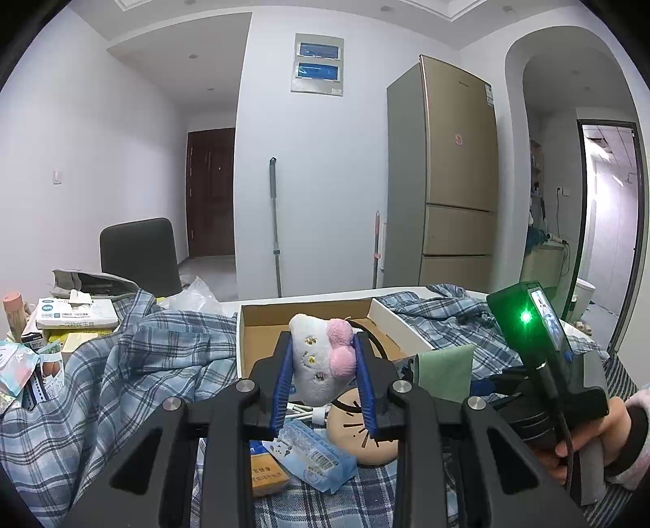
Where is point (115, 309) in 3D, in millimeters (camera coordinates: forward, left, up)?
(348, 400, -67)

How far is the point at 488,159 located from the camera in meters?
1.043

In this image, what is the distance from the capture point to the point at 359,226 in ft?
5.077

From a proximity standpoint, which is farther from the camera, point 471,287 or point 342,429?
point 471,287

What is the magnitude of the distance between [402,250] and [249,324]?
1.145 m

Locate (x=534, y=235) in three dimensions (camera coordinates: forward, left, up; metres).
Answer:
(1.363, -1.569, 0.291)

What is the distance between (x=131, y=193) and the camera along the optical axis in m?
1.883

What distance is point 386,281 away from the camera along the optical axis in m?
1.633

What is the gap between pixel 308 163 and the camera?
138.0 cm

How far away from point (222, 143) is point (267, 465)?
14.163 feet

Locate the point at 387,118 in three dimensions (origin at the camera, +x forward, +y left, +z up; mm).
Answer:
(1367, -412, 1019)

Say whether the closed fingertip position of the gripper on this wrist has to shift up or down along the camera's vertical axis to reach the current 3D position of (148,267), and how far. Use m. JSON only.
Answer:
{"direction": "up", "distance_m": 0.061}

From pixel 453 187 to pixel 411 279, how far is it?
1.779ft

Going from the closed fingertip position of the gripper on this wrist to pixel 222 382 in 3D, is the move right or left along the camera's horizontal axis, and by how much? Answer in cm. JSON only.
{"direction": "left", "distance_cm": 12.9}

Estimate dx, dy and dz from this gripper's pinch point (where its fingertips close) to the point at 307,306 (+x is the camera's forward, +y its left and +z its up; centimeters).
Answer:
(29.0, 2.9, -1.9)

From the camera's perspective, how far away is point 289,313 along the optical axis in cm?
41.3

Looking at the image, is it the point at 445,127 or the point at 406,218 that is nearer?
the point at 445,127

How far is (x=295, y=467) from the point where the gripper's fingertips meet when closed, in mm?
119

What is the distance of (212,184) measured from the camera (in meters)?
3.607

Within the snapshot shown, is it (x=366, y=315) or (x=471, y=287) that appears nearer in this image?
(x=366, y=315)

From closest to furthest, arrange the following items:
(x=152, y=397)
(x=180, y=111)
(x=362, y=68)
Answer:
(x=152, y=397) < (x=362, y=68) < (x=180, y=111)

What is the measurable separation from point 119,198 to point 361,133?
7.161 feet

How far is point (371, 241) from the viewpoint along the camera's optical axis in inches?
62.69

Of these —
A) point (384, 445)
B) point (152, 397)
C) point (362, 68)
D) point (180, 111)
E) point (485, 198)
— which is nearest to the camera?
point (384, 445)

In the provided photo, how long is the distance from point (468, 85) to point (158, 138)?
3.268 m

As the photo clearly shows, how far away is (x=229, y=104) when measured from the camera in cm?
291.9

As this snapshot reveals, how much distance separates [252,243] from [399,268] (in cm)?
88.2
